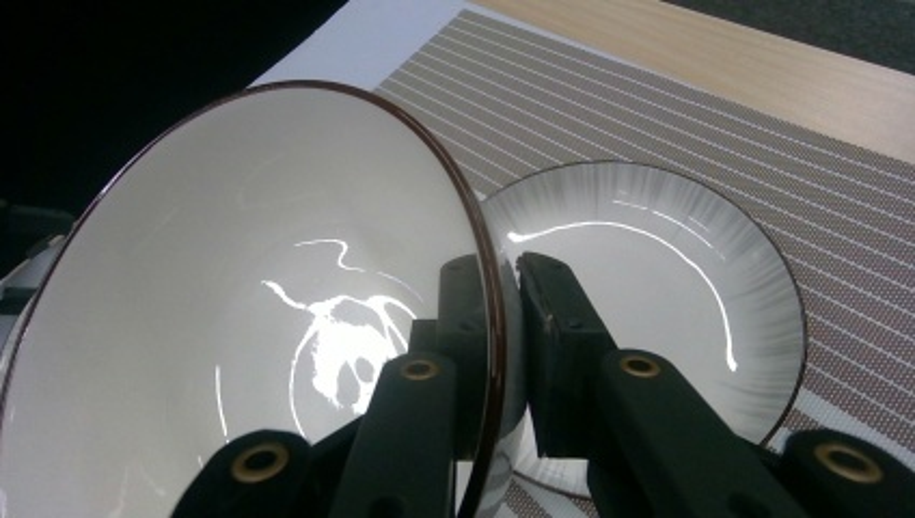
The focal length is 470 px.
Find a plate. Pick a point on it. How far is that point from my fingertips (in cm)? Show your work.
Where the fingertips would meet: pixel (493, 295), depth ≈ 11.2 cm
Plate: pixel (678, 264), depth ≈ 26.1 cm
Forward = object depth - fingertip depth = 26.1 - 11.2 = 14.9 cm
Right of the fingertips ≈ 11.6 cm
Down from the fingertips ≈ -0.6 cm
Total distance = √(forward² + right² + down²) = √(14.9² + 11.6² + (-0.6)²) = 18.9 cm
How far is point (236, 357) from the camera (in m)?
0.174
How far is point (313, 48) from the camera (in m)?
0.463
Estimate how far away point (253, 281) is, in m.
0.175
